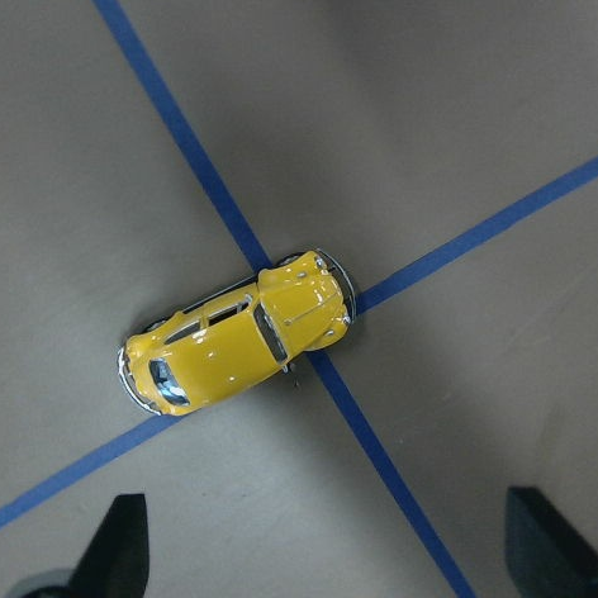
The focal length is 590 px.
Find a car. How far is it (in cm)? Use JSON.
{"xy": [194, 357], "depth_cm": 27.6}
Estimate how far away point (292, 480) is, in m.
0.337
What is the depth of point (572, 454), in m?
0.347
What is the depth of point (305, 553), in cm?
34.9
